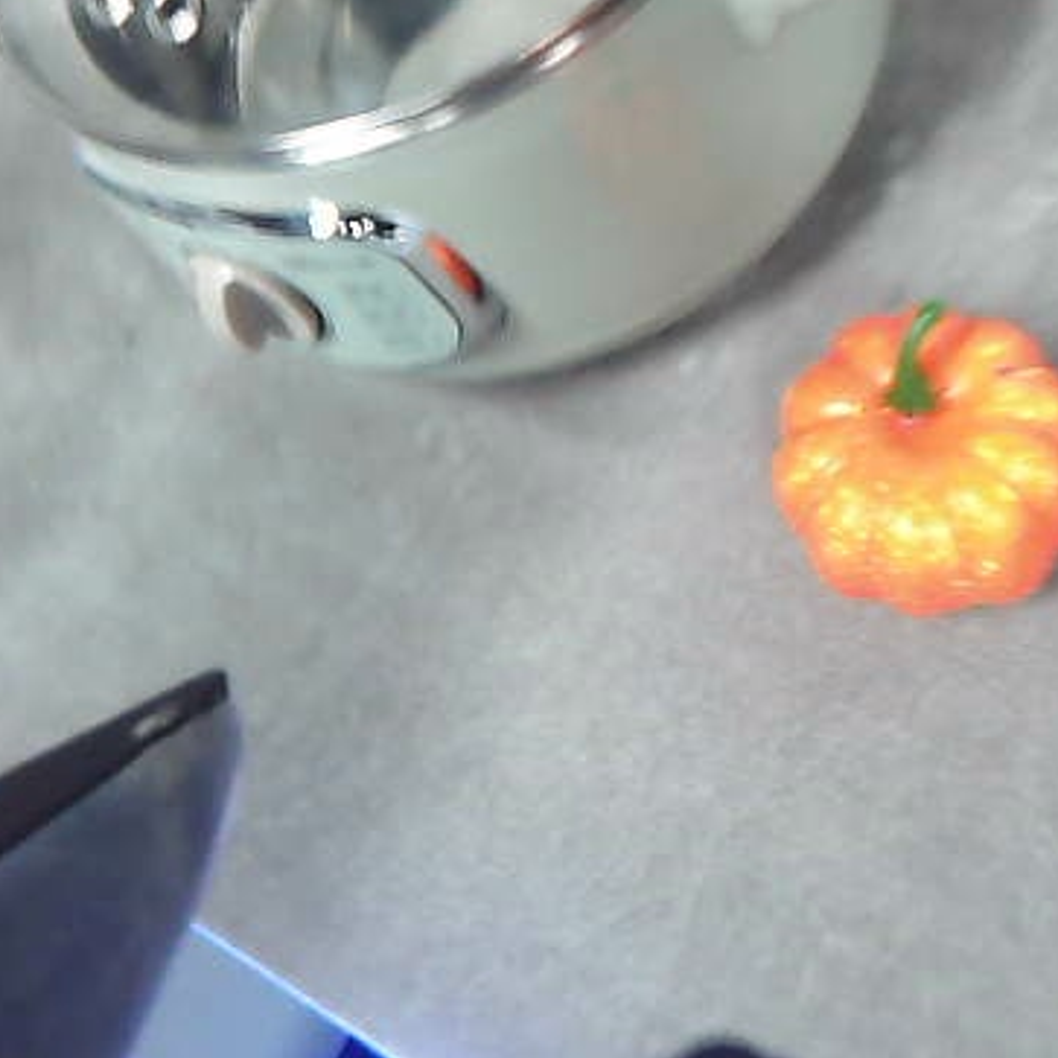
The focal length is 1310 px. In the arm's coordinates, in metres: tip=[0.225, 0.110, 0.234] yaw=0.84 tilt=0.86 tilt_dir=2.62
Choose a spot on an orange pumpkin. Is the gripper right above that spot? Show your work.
Orange pumpkin: at (934, 459)
Where the gripper would land: (905, 948)
Error right in the picture ≈ 0.019 m
Error up in the picture ≈ 0.107 m
Picture right, in the arm's axes = (cos(yaw), sin(yaw)) = (cos(0.84), sin(0.84)) = (0.667, 0.745)
Picture up, in the arm's axes = (-sin(yaw), cos(yaw)) = (-0.745, 0.667)
Move = error right × picture right + error up × picture up = 0.019 × (0.667, 0.745) + 0.107 × (-0.745, 0.667) = (-0.067, 0.086) m
Goal = tip + move = (0.225, 0.110) + (-0.067, 0.086) = (0.158, 0.196) m
Distance to move = √((-0.067)² + 0.086²) = 0.109 m
Lined up (within 0.02 m)? 0.109 ≥ 0.02, so no
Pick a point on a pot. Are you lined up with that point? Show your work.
Pot: at (319, 21)
Where the gripper would land: (905, 948)
Error right in the picture ≈ -0.183 m
Error up in the picture ≈ 0.306 m
Picture right, in the arm's axes = (cos(yaw), sin(yaw)) = (cos(0.84), sin(0.84)) = (0.667, 0.745)
Picture up, in the arm's axes = (-sin(yaw), cos(yaw)) = (-0.745, 0.667)
Move = error right × picture right + error up × picture up = -0.183 × (0.667, 0.745) + 0.306 × (-0.745, 0.667) = (-0.350, 0.068) m
Goal = tip + move = (0.225, 0.110) + (-0.350, 0.068) = (-0.125, 0.178) m
Distance to move = √((-0.350)² + 0.068²) = 0.357 m
Lined up (within 0.02 m)? 0.357 ≥ 0.02, so no
